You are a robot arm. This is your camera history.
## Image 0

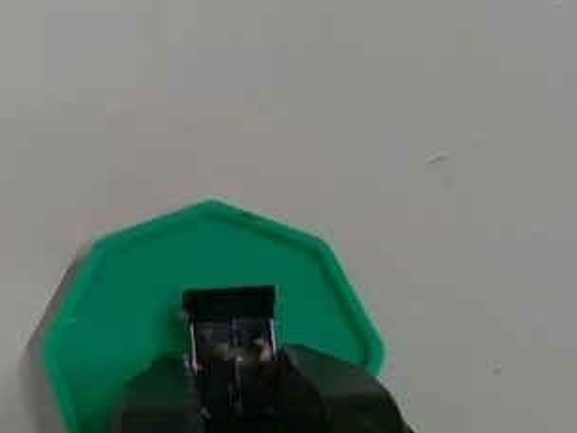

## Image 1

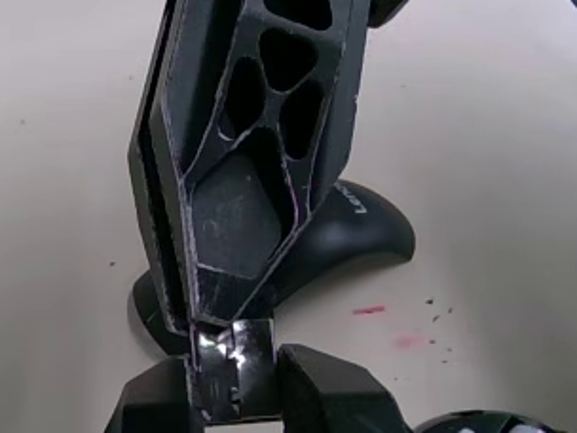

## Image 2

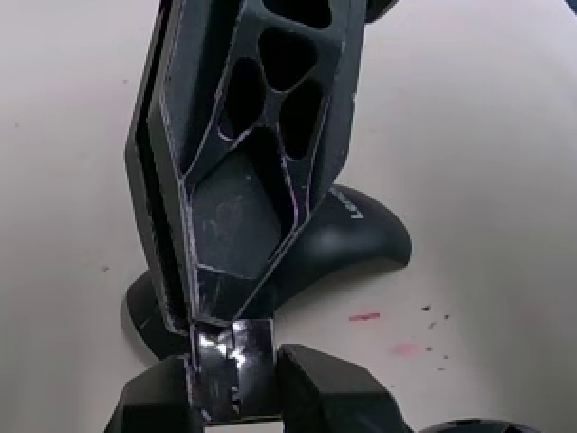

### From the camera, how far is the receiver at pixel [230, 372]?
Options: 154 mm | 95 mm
95 mm

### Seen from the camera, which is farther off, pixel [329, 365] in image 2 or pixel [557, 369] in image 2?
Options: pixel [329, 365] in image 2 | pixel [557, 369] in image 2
pixel [557, 369] in image 2

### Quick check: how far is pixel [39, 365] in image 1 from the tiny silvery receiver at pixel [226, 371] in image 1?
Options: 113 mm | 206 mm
206 mm

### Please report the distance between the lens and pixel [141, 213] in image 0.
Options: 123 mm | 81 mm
123 mm

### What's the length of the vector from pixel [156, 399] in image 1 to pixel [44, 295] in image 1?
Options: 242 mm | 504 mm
242 mm

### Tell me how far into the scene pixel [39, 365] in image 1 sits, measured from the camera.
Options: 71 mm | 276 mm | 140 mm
276 mm

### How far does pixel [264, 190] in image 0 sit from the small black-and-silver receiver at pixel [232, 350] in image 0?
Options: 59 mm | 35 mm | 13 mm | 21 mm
35 mm

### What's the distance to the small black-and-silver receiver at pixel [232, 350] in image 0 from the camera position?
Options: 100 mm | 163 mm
100 mm

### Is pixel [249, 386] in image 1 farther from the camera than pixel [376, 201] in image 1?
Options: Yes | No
No

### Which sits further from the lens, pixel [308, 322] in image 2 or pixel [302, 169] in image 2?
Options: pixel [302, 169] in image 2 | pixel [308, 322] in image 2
pixel [308, 322] in image 2

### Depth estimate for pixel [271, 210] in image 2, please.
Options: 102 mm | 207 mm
102 mm

